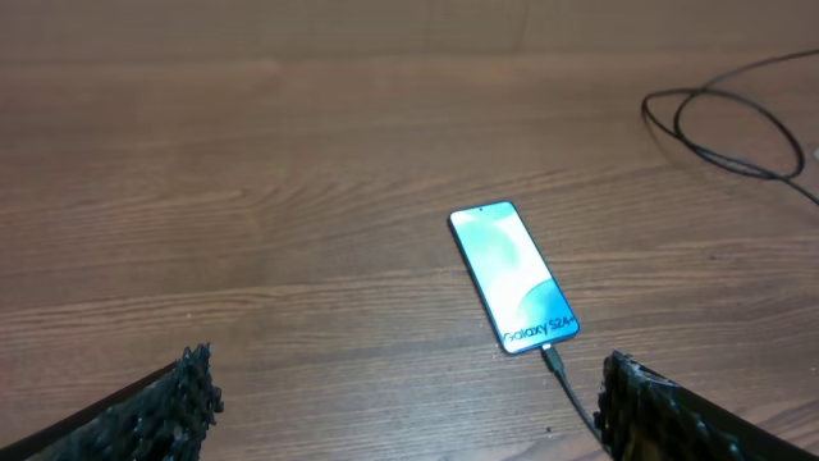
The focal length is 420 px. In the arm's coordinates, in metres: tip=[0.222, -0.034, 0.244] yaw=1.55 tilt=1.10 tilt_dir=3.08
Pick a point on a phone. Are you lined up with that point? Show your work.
Phone: pixel (530, 313)
Where the gripper would land if lowered straight down: below the image
Error right in the image ≈ 0.130 m
Error up in the image ≈ 0.138 m
Image right, in the arm's axes = (cos(yaw), sin(yaw)) = (cos(1.55), sin(1.55)) = (0.021, 1.000)
Image up, in the arm's axes = (-sin(yaw), cos(yaw)) = (-1.000, 0.021)
Move = error right · image right + error up · image up = 0.130 · (0.021, 1.000) + 0.138 · (-1.000, 0.021) = (-0.135, 0.133) m
New position = tip + move = (0.222, -0.034) + (-0.135, 0.133) = (0.087, 0.099) m
Distance to move = √((-0.135)² + 0.133²) = 0.190 m
Lined up (within 0.02 m)? 0.190 ≥ 0.02, so no
